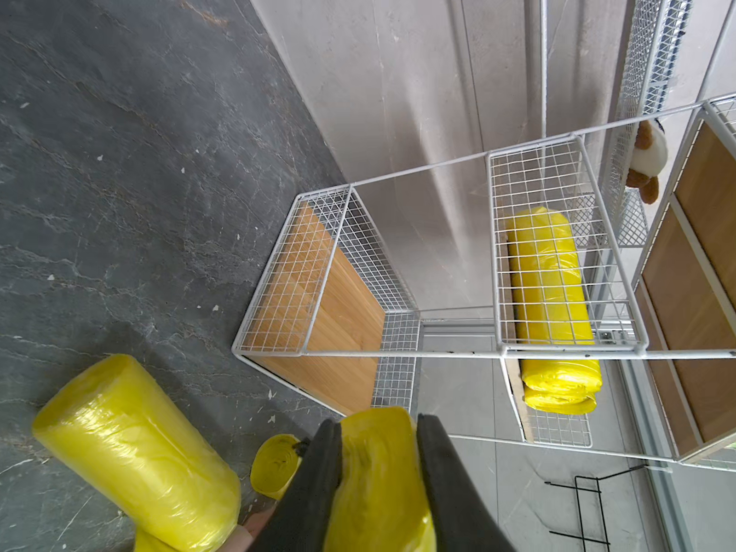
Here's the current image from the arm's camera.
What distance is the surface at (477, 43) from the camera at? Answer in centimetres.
Somewhere near 36.2cm.

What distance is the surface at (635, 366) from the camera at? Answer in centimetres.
Somewhere near 66.3cm.

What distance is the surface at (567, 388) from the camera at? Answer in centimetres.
Somewhere near 21.7cm.

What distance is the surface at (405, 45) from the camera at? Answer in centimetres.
Somewhere near 38.0cm.

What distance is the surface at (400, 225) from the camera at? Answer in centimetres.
Somewhere near 62.8cm.

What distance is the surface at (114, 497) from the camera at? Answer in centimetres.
Somewhere near 18.8cm.

